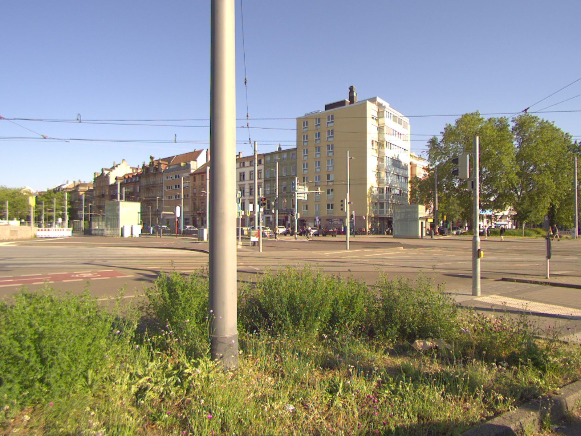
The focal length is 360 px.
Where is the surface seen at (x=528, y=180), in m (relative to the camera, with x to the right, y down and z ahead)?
(41.75, -6.39, 65.13)

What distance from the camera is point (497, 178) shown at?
58.0 metres

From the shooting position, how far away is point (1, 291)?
7716 mm

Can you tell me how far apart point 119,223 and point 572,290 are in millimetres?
46524

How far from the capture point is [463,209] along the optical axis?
72.6 metres

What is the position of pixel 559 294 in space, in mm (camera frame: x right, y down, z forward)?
(5848, 1602, 8073)

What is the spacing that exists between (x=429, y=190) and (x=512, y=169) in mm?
12381

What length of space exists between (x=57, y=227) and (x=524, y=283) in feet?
163

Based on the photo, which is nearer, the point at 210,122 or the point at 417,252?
the point at 210,122

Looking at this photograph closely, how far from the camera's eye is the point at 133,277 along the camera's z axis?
9964 millimetres

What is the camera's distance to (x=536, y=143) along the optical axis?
200 feet

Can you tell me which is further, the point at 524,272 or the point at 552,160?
the point at 552,160

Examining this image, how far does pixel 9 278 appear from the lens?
943 cm

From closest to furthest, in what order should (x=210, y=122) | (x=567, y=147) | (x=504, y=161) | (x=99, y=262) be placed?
1. (x=210, y=122)
2. (x=99, y=262)
3. (x=504, y=161)
4. (x=567, y=147)

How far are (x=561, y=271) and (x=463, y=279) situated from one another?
13.3 ft

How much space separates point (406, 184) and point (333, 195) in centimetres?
1316

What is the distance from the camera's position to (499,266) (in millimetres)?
13131

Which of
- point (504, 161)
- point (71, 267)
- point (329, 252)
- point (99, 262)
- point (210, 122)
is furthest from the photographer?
point (504, 161)

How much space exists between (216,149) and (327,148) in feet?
219

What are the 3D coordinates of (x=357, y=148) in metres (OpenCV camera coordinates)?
(11.90, -11.99, 64.69)

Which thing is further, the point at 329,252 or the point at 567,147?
the point at 567,147

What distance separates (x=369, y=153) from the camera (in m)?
65.2

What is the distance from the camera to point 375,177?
67.3 meters
